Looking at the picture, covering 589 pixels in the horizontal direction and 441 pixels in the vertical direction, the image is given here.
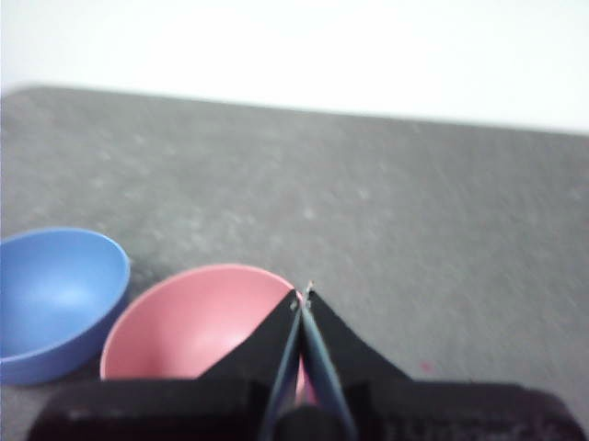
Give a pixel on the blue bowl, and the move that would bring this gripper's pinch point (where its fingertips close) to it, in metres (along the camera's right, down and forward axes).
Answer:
(51,298), offset (-0.240, 0.050, 0.266)

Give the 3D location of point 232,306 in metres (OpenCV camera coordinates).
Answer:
(-0.061, 0.076, 0.361)

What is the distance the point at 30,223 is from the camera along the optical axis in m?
0.527

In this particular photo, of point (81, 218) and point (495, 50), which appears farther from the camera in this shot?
point (495, 50)

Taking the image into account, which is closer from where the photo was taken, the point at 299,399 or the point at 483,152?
the point at 299,399

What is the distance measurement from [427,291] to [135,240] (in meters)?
0.339

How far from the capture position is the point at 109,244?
15.19 inches

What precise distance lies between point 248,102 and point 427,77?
353 mm

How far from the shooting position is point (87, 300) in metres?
0.402

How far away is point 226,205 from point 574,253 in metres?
0.420

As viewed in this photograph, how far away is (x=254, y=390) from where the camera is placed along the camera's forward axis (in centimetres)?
6.1

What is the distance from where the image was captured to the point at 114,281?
1.272 ft

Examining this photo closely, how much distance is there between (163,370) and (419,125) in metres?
0.608

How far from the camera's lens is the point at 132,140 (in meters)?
0.722

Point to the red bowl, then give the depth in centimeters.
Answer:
(189, 322), 35.3 centimeters

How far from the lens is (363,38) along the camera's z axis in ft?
2.385

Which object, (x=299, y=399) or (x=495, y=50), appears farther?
(x=495, y=50)

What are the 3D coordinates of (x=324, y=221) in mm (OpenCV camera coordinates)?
(28, 3, 524)

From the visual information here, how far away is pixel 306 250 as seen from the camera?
1.572 feet
